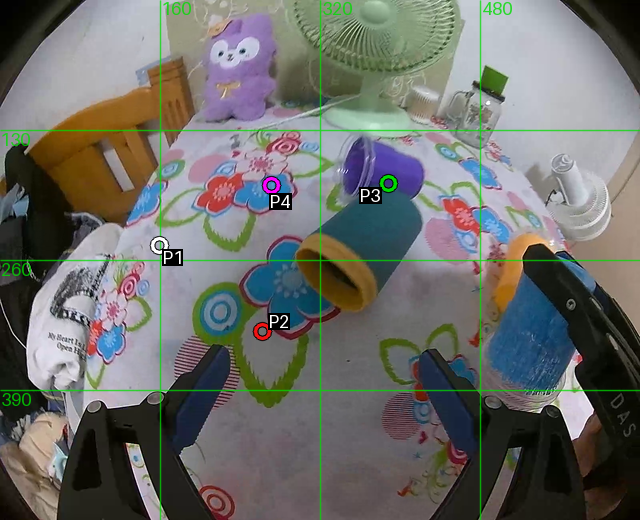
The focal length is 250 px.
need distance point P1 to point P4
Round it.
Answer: 14 cm
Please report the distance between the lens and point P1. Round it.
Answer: 22 cm
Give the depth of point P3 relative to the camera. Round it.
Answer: 22 cm
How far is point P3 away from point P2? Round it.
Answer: 18 cm
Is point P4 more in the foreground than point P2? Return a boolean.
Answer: false
